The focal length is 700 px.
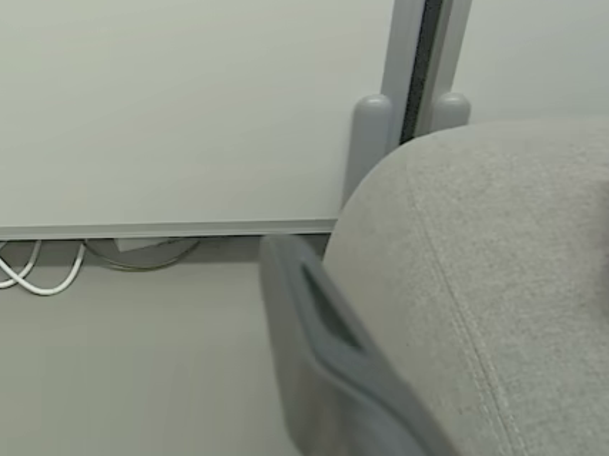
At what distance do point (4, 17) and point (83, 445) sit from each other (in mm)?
435

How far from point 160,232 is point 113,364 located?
174 mm

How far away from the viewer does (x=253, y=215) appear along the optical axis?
843 mm

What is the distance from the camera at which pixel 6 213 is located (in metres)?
0.78

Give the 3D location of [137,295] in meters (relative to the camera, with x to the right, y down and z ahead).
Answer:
(-0.204, 0.084, 0.837)

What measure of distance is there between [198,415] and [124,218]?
0.25 m

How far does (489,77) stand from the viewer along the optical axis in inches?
31.00

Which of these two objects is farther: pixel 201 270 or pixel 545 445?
pixel 201 270

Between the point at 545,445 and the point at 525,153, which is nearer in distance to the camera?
the point at 545,445

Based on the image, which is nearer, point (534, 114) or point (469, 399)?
point (469, 399)

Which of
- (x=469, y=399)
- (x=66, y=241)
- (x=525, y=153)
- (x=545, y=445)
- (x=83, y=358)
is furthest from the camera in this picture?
(x=66, y=241)

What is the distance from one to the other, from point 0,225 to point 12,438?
266 mm

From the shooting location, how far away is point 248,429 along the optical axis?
0.70 m

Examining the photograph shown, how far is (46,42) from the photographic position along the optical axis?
671 mm

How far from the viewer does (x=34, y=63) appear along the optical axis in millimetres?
683

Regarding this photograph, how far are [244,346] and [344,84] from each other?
305 mm

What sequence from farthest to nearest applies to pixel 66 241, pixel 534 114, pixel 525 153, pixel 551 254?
pixel 66 241, pixel 534 114, pixel 525 153, pixel 551 254

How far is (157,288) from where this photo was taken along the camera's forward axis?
85.0 cm

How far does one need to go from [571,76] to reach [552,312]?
517 mm

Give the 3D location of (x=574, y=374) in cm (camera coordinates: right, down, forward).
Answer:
(10.7, 6.0, 32.0)

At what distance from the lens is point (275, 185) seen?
2.703 feet

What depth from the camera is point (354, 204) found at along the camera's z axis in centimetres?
52.8

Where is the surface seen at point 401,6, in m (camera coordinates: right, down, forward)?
(0.091, -0.218, 0.723)
